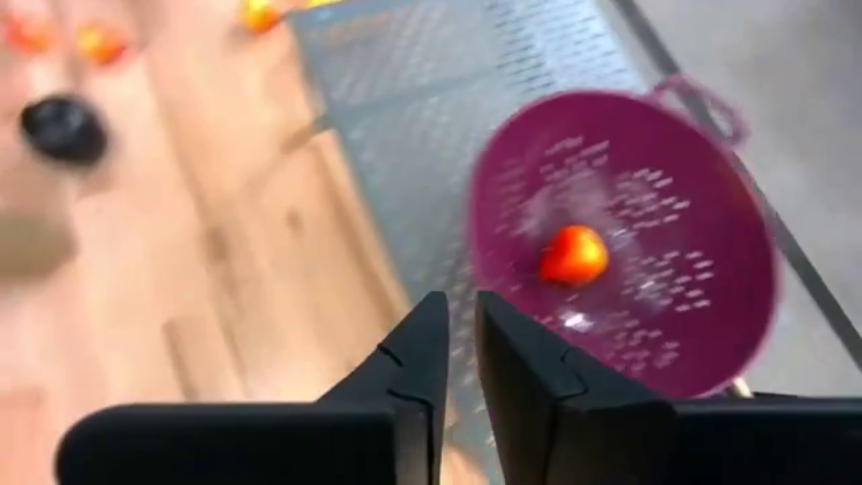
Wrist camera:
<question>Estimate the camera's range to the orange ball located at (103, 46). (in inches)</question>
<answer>approx. 16.1 inches</answer>
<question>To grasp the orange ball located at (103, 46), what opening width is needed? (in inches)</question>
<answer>approx. 1.7 inches</answer>
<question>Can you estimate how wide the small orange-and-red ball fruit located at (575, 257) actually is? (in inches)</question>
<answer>approx. 1.3 inches</answer>
